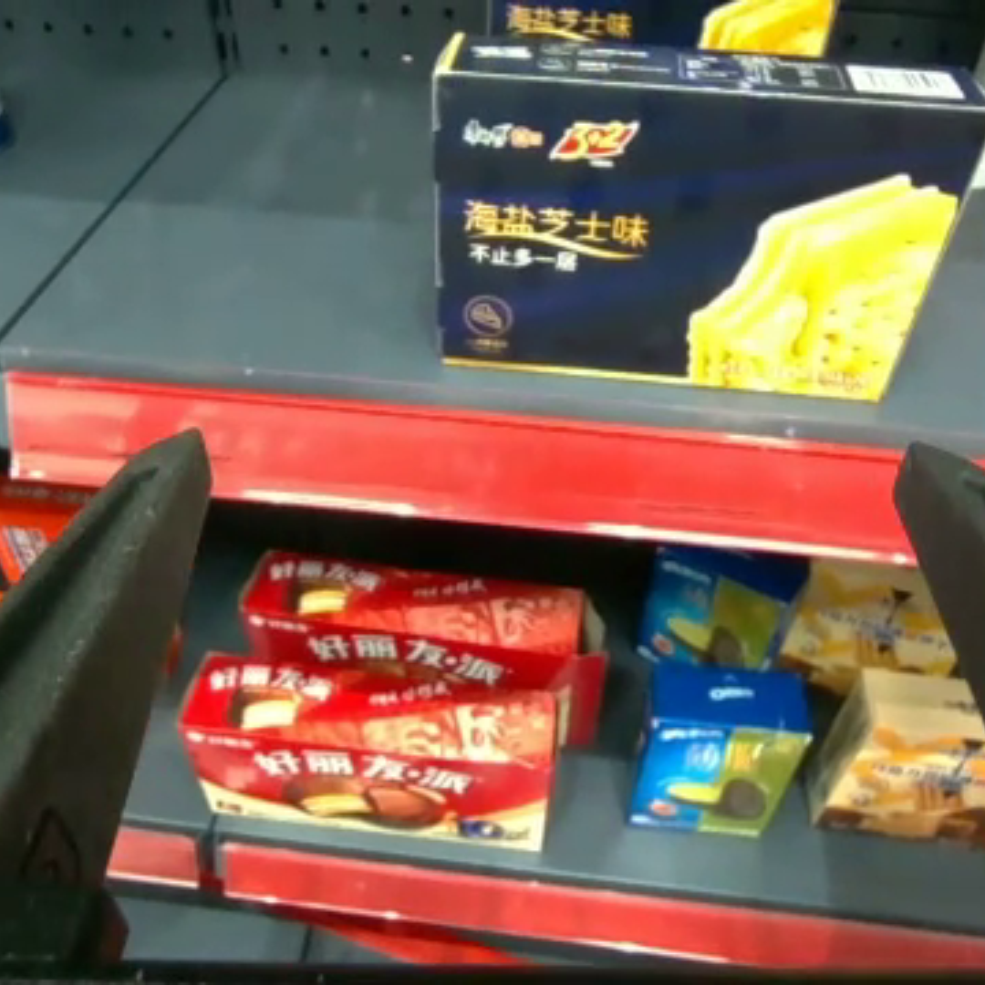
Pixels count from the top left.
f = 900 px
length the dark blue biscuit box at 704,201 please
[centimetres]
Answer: 13.7
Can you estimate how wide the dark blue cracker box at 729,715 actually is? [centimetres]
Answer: 8.2
